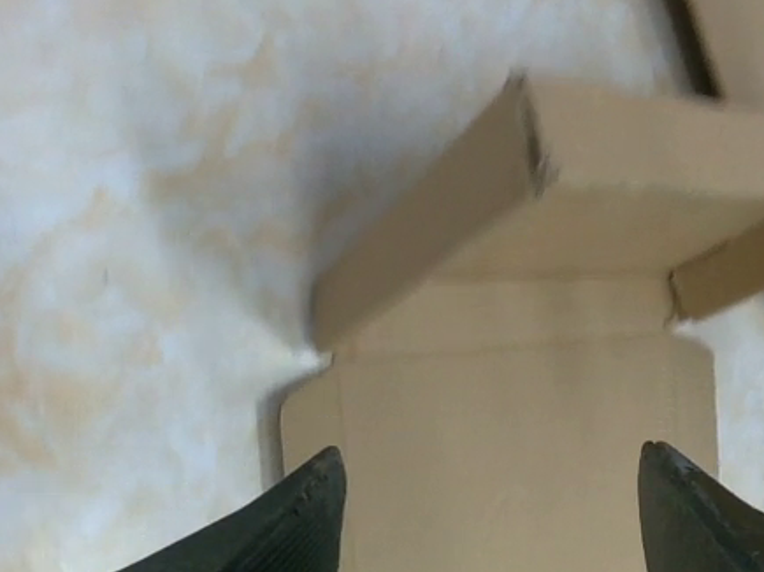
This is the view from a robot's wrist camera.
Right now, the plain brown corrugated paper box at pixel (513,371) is 19.1 cm from the gripper tips.
